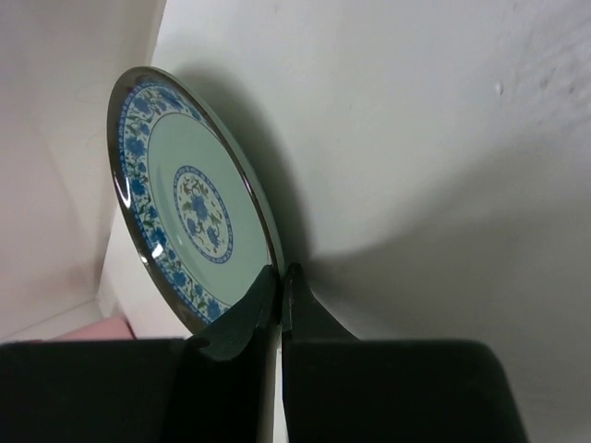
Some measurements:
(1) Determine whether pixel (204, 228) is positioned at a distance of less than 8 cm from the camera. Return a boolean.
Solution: False
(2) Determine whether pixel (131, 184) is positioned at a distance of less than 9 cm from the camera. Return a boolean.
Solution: False
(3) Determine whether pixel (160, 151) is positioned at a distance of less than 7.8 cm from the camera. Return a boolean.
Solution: False
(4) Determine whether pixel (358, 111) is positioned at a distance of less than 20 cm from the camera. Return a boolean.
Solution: True
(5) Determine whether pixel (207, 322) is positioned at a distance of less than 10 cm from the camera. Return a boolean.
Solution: False
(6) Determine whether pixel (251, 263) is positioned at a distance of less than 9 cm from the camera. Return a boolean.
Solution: False
